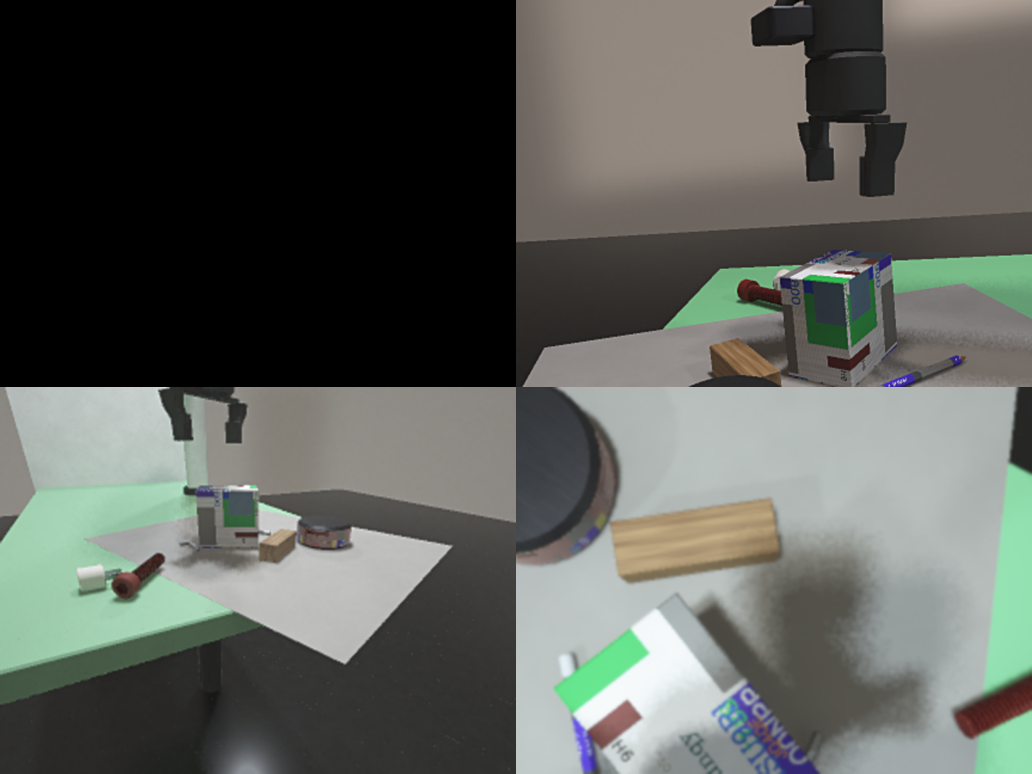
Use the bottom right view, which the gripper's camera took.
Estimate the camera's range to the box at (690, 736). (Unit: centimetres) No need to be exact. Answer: Close to 17 cm.
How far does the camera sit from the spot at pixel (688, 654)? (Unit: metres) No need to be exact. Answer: Roughly 0.18 m.
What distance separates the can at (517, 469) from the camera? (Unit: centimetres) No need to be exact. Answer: That's 23 cm.
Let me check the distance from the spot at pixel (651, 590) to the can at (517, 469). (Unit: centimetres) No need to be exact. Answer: Close to 8 cm.
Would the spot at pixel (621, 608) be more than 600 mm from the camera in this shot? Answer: nope
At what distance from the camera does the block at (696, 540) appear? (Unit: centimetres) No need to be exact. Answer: 25 cm from the camera.
